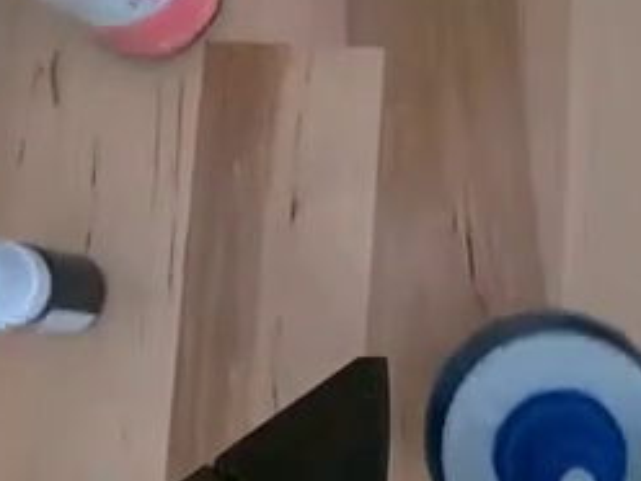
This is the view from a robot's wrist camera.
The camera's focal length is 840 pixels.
Pixel (102, 187) lies at roughly 0.216 metres from the camera.
A straight line from pixel (285, 257) to pixel (223, 171) would be 0.026 metres long.
The Euclidean distance from pixel (52, 396) to pixel (420, 306) measures 0.088 metres.
The depth at pixel (182, 311) is 0.207 metres.
The camera is separated from pixel (223, 171) by 0.210 metres.
The distance from the camera to pixel (52, 396) is 0.210 metres.
